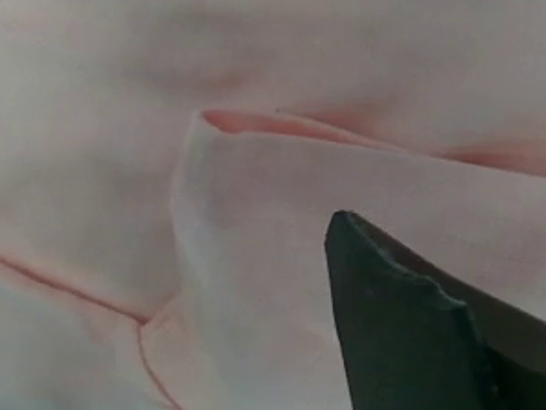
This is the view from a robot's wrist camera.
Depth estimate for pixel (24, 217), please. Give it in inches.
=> 8.8
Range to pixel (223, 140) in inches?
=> 7.7
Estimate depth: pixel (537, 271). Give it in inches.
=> 7.5
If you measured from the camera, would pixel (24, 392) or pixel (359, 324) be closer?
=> pixel (359, 324)
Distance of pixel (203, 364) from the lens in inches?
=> 9.0
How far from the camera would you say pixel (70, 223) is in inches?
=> 8.6
